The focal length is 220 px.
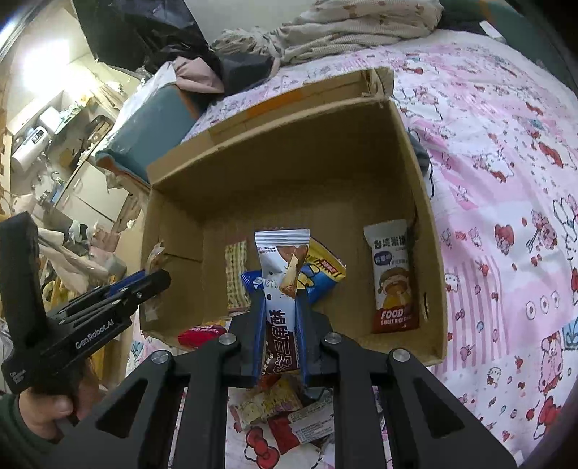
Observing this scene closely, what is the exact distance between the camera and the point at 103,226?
1866mm

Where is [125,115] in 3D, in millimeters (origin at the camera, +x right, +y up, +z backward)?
(-671, 544, -681)

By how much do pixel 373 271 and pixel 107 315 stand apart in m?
0.22

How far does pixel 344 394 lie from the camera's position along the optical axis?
4.9cm

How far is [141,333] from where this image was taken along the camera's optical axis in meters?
0.33

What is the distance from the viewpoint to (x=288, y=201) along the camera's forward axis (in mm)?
263

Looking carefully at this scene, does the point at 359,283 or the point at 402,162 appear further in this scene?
the point at 359,283

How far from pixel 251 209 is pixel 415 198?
20.4 cm

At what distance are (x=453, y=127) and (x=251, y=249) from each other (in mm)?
343

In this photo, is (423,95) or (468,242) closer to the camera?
(468,242)

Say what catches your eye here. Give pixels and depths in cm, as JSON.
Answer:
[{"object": "box", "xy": [426, 216], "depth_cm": 11.1}]

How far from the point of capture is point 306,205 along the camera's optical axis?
251mm

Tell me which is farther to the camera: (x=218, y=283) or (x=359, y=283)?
(x=218, y=283)

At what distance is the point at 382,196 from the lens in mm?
212

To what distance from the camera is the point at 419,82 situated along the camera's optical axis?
29.7cm

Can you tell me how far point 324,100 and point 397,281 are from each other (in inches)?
10.62

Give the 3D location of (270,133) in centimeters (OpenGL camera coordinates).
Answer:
(-0.8, 9.1, -17.4)

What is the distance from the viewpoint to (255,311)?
0.318ft
